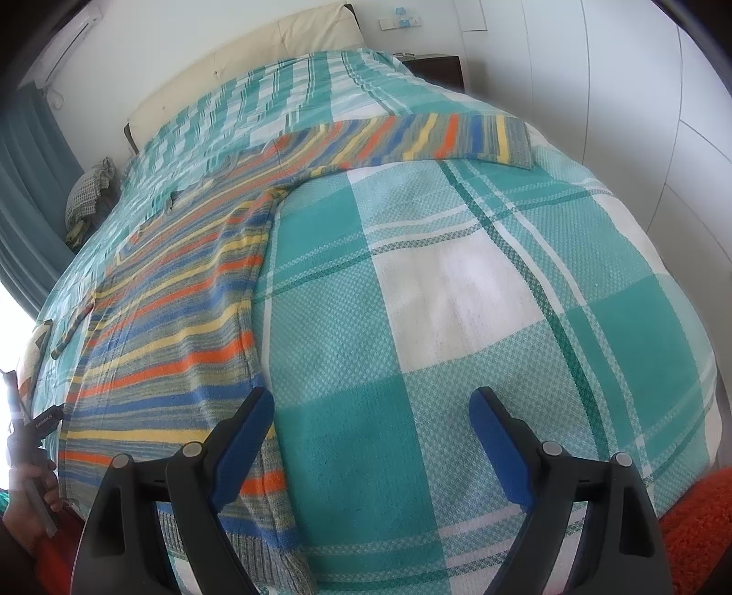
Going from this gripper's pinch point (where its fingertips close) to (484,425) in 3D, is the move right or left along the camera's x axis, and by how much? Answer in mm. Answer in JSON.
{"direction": "right", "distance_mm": 41}

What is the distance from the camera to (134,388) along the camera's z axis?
16.9 cm

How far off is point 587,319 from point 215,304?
0.788 ft

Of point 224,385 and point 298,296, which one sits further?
point 298,296

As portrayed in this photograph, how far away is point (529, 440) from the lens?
7.1cm

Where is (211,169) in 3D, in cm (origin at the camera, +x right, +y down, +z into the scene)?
(-30.1, -27.6, 42.3)

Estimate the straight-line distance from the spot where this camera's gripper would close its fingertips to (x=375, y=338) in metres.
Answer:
0.03

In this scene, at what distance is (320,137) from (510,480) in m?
0.40

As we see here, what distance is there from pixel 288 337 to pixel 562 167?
0.860 feet

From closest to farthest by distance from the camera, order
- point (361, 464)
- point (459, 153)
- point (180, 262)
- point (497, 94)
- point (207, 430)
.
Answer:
point (361, 464) → point (207, 430) → point (459, 153) → point (180, 262) → point (497, 94)

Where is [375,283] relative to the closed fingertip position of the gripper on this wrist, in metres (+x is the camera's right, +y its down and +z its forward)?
(0.002, -0.054, 0.034)

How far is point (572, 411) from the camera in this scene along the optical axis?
0.09 meters

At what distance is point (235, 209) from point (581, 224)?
12.74 inches

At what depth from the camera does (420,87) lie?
1.251ft

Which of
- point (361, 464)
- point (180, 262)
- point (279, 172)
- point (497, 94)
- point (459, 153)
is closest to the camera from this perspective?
point (361, 464)

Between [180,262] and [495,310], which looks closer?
[495,310]

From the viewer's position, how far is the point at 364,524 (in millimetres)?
97

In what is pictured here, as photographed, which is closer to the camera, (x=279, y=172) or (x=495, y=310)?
(x=495, y=310)

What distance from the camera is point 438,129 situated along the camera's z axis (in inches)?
9.80

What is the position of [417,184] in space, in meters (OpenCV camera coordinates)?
(0.038, -0.103, 0.204)

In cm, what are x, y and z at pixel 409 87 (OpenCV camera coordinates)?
(7.2, -41.5, 38.9)

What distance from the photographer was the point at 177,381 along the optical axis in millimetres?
160

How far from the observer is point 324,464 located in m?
0.12

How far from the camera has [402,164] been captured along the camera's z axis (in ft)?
0.74

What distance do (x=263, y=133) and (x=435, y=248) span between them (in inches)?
19.61

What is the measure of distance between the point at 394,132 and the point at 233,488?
1.097 feet

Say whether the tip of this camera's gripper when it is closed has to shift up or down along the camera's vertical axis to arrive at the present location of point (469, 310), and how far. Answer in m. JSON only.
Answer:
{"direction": "up", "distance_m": 0.039}
